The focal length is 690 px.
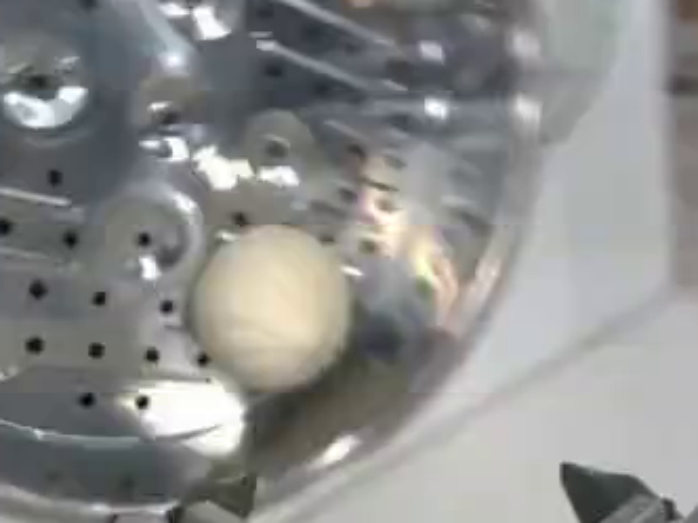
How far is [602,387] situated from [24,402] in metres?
0.504

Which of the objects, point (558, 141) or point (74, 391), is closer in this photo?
point (74, 391)

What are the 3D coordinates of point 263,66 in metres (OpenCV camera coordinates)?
(-0.038, -0.087, 0.317)

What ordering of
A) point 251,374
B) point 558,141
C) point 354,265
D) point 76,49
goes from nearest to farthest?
1. point 76,49
2. point 251,374
3. point 354,265
4. point 558,141

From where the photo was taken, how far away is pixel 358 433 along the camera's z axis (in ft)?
0.957

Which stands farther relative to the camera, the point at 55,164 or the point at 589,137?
the point at 589,137

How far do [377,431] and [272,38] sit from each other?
0.594 ft

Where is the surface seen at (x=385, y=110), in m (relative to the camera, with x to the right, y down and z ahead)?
(0.019, -0.075, 0.351)

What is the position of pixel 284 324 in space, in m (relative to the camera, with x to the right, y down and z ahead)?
(-0.027, 0.027, 0.295)

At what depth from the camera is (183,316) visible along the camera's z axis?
0.316 meters

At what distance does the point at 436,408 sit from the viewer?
0.608 meters

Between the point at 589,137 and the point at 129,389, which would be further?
the point at 589,137

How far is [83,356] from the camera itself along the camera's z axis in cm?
29.6

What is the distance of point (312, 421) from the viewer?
0.303 meters

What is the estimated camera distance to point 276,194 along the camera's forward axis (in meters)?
0.331

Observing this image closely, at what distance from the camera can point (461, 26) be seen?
0.325m

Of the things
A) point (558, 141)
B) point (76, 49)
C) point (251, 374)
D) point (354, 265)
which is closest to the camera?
point (76, 49)

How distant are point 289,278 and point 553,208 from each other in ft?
1.342

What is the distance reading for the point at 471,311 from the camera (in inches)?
12.26

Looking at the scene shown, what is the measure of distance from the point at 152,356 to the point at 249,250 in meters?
0.066

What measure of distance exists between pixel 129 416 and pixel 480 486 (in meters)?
0.325

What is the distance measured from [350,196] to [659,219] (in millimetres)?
513

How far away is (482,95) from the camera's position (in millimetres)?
324
